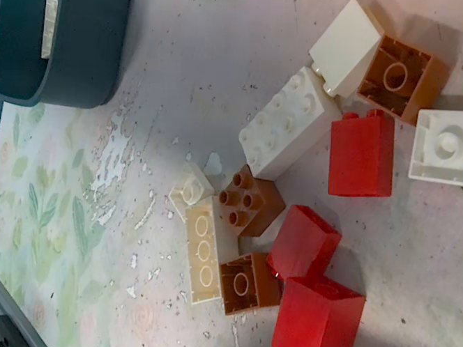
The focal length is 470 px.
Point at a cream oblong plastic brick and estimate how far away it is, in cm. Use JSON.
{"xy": [296, 116], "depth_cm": 28.1}
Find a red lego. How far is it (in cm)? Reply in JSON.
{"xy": [319, 305], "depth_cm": 24.1}
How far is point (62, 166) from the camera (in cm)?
52.1
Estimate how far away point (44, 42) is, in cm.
51.1
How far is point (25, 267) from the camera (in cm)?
56.8
